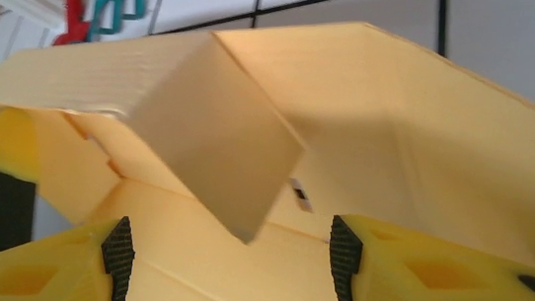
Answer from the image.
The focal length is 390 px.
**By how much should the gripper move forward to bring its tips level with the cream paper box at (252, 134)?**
26 mm

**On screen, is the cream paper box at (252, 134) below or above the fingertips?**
above

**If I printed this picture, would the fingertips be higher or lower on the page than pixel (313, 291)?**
higher

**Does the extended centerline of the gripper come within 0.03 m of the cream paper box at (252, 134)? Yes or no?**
yes

